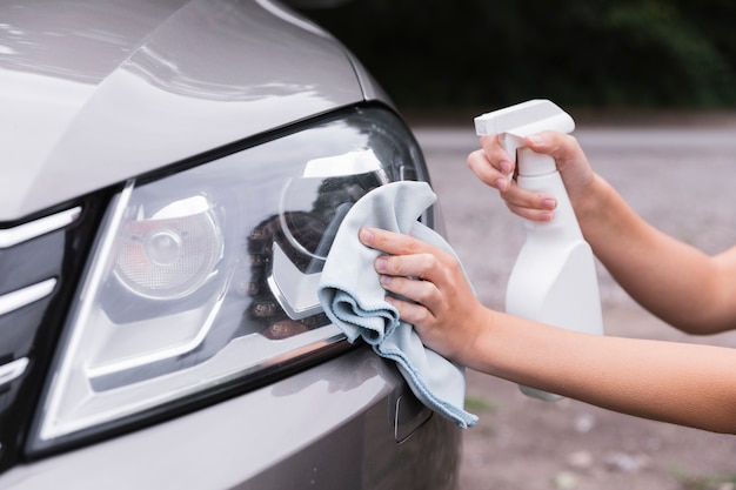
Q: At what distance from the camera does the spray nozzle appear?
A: The camera depth at the spray nozzle is 136.3 centimeters.
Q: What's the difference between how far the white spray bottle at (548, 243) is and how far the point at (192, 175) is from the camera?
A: Compared with the point at (192, 175), the white spray bottle at (548, 243) is farther from the lens by 22.0 centimeters.
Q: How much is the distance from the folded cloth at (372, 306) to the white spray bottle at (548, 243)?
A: The white spray bottle at (548, 243) lies at a distance from the folded cloth at (372, 306) of about 28.4 centimeters.
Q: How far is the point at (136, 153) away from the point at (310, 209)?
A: Measured point to point, the point at (136, 153) and the point at (310, 209) are 16.2 centimeters apart.
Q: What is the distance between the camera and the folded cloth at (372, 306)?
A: The camera sees the folded cloth at (372, 306) at a depth of 119.6 centimeters.
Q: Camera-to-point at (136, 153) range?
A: The camera depth at the point at (136, 153) is 116.2 centimeters.
